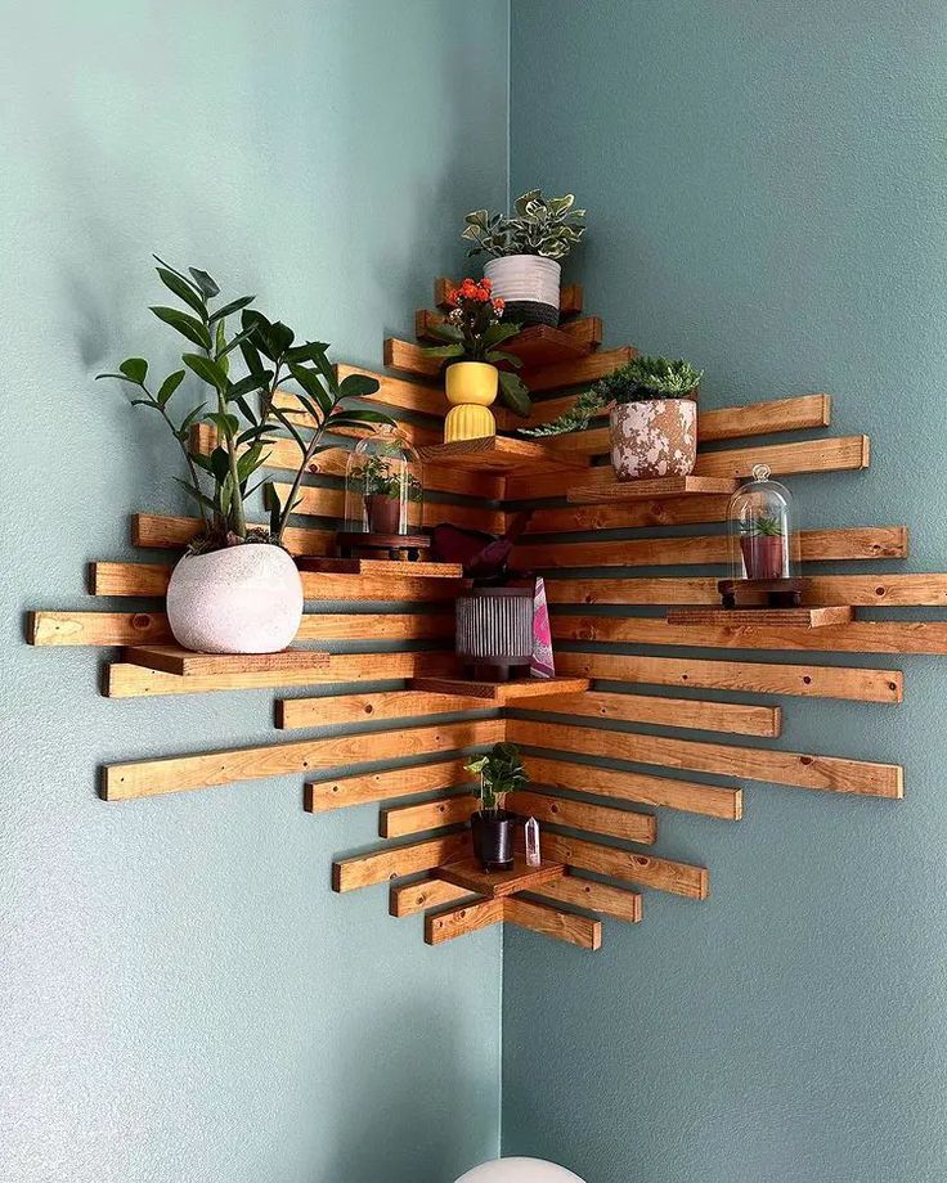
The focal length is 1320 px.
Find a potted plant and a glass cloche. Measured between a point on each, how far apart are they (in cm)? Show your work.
Potted plant: pixel (221, 480), depth ≈ 147.8 cm
Glass cloche: pixel (761, 530), depth ≈ 156.3 cm
Offset across the image ≈ 62.4 cm
Depth offset = 156.3 - 147.8 = 8.5 cm
Distance = √(offset across the image² + depth offset²) = √(62.4² + 8.5²) = 63.0 cm
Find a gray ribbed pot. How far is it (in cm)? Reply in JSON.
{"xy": [496, 630], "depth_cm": 171.6}
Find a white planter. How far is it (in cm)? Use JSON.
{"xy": [236, 601], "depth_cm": 141.7}
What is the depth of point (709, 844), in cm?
169.5
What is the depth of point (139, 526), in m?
1.497
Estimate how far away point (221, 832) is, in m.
1.585
